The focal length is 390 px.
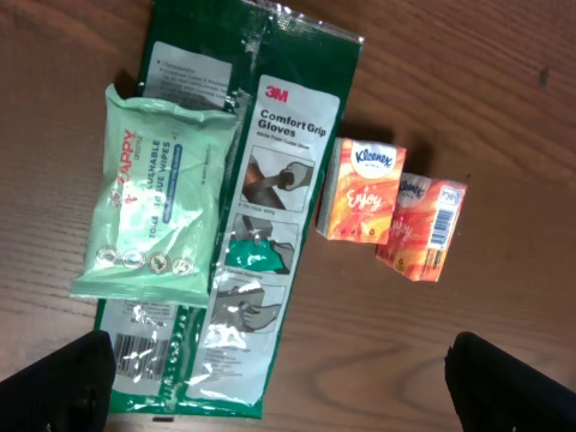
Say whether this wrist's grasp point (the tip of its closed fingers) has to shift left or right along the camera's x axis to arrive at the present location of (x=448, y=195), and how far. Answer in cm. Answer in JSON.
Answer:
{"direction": "right", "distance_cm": 11.4}

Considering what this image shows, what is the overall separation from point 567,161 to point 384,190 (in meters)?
0.216

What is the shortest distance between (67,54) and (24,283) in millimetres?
149

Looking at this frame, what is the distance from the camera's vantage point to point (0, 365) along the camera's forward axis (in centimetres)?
25.6

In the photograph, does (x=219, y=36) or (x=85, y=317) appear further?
(x=85, y=317)

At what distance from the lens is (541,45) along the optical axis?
1.092 feet

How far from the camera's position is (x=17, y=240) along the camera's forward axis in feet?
0.798

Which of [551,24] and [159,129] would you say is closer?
[159,129]

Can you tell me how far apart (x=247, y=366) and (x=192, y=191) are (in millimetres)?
145

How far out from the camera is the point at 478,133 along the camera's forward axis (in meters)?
0.332

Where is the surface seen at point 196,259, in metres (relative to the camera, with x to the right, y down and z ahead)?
(-0.059, 0.028, 0.249)

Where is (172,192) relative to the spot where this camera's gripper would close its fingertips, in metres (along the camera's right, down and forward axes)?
(-0.066, -0.048, 0.137)

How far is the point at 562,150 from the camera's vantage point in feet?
1.199

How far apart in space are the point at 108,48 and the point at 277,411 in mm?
306

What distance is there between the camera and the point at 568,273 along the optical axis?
0.405 metres

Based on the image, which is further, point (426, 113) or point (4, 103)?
point (426, 113)

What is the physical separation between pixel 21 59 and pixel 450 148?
12.28 inches

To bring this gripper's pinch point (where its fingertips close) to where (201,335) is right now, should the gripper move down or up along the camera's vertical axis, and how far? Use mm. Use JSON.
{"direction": "down", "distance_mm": 52}

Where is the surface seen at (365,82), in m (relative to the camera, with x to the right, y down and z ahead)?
(0.057, -0.099, 0.291)

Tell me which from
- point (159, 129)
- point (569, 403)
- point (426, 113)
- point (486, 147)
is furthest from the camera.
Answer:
point (486, 147)

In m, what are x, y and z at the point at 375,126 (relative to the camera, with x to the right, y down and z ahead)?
(0.067, -0.069, 0.302)

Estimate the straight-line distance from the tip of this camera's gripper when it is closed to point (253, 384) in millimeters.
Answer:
229

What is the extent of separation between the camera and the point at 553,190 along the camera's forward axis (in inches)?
14.70

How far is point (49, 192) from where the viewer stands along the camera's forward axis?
0.243 m

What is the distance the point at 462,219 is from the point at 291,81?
199 mm

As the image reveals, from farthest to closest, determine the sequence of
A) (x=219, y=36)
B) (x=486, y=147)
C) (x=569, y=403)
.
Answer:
(x=486, y=147) > (x=219, y=36) > (x=569, y=403)

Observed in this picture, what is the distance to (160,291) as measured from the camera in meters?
0.252
